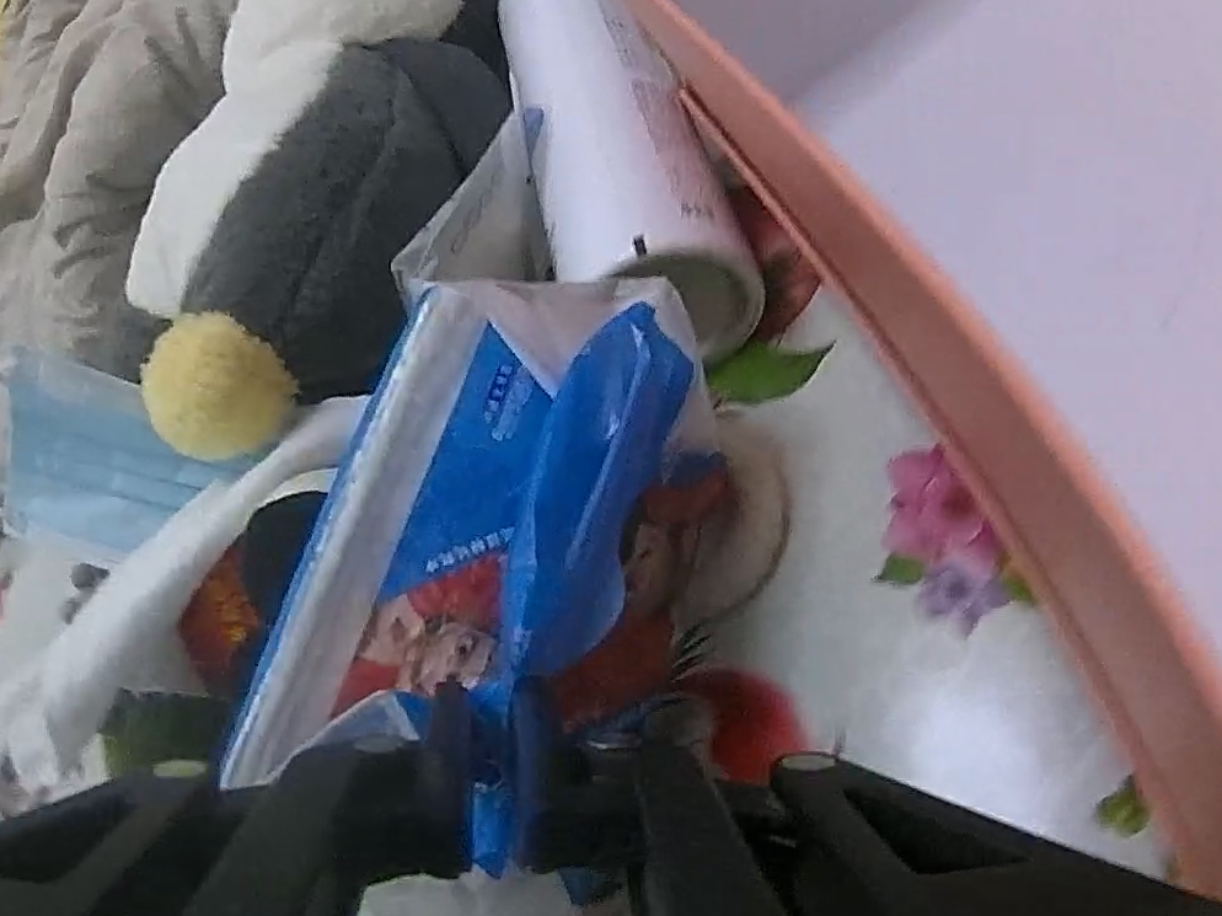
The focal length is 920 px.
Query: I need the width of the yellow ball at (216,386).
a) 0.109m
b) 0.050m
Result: b
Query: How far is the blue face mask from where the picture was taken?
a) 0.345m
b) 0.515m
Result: a
